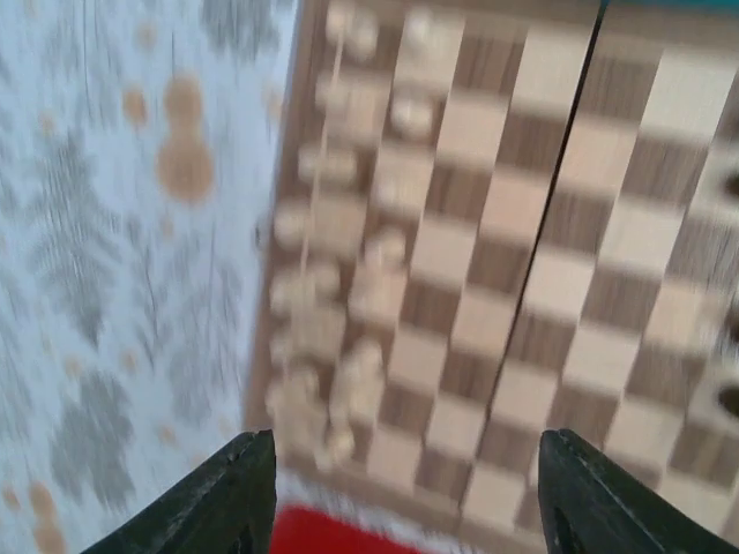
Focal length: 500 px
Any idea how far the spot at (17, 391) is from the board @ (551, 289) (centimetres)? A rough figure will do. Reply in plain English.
Just about 44 cm.

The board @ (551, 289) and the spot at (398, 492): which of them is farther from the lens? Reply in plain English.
The spot at (398, 492) lies farther out.

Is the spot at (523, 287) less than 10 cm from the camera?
No.

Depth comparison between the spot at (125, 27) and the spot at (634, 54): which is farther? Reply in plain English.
The spot at (125, 27) is farther.

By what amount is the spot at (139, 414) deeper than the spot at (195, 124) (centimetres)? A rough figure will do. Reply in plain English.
6 cm behind.

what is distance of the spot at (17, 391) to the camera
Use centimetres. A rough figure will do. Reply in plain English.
Somewhere near 43 cm.

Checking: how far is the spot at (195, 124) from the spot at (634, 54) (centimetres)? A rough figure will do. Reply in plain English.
Looks like 25 cm.

